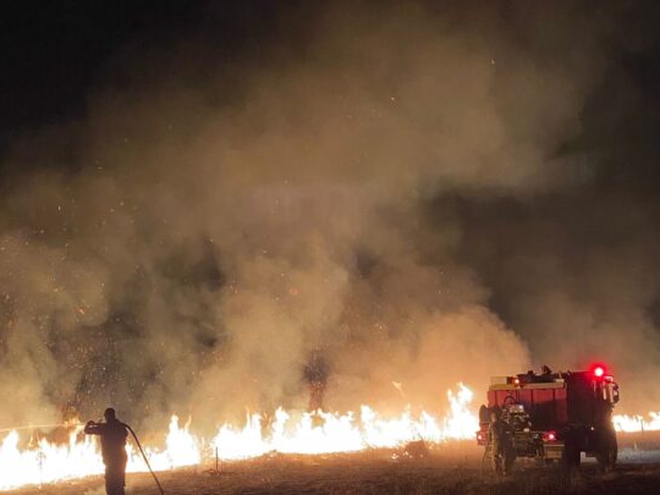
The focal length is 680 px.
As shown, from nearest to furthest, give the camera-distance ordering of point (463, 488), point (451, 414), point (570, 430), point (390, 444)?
1. point (463, 488)
2. point (570, 430)
3. point (390, 444)
4. point (451, 414)

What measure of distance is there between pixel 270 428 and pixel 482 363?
16651 millimetres

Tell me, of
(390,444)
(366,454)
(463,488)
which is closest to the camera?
(463,488)

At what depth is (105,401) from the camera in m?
39.9

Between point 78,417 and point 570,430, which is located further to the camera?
point 78,417

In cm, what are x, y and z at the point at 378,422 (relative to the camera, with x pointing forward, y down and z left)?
(3239, 835, -230)

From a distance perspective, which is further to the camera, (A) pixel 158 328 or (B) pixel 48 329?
(A) pixel 158 328

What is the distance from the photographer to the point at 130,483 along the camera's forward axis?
16596 mm

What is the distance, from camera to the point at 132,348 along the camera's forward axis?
127ft

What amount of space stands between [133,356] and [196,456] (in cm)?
1649

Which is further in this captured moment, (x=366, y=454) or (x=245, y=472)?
(x=366, y=454)

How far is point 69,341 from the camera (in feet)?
99.3

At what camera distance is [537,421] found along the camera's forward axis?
1798 centimetres

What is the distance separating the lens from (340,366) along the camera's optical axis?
42285 millimetres

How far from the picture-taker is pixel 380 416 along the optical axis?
37.3m

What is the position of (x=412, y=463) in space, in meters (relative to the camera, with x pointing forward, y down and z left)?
(20.23, 6.44, -2.45)

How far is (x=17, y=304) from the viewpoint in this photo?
2631cm

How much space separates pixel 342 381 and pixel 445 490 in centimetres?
2793

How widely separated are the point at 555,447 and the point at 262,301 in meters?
20.8

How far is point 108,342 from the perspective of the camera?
128ft

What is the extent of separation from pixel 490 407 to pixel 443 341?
75.9 feet

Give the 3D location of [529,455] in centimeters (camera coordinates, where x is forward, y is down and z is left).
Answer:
(1651, 502, -482)

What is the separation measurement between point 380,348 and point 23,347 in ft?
72.6
